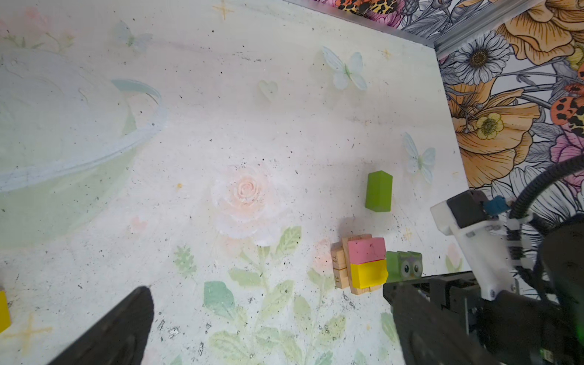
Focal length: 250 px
**Question:** What's the distance to the surface at (131, 139) from the camera position?
1. 16.1 cm 2. 48.9 cm 3. 28.0 cm
**Answer:** 3

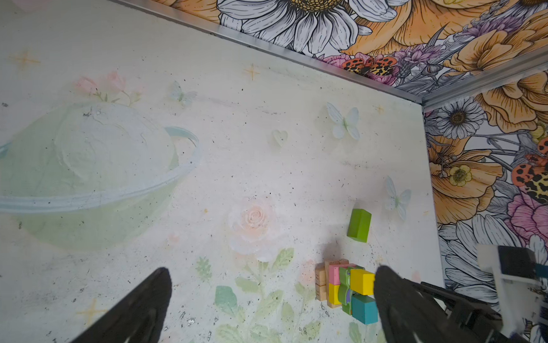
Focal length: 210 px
**Question:** What's the distance to the surface at (79, 105) from the camera position?
1. 136.4 cm 2. 63.5 cm 3. 29.6 cm 4. 292.8 cm
**Answer:** 3

